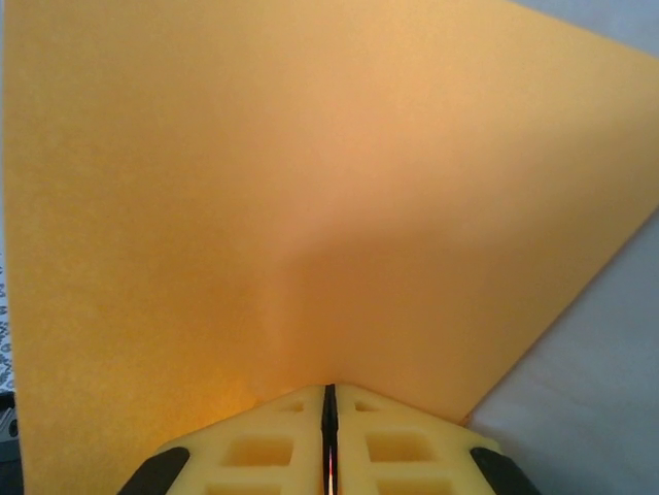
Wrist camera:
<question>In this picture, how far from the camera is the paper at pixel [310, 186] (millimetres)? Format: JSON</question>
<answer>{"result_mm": 81}</answer>
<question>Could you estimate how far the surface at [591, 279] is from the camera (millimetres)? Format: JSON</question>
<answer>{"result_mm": 57}</answer>
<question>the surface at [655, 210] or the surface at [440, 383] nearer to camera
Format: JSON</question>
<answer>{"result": "surface at [655, 210]"}</answer>
